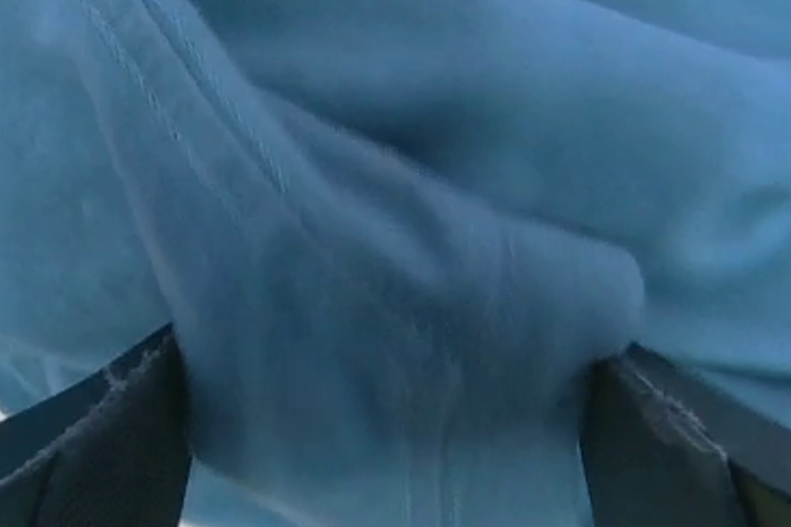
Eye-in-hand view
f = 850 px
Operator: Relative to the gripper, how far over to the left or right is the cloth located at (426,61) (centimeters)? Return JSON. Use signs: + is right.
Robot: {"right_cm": 0.6}
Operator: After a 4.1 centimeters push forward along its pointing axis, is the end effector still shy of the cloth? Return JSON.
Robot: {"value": false}
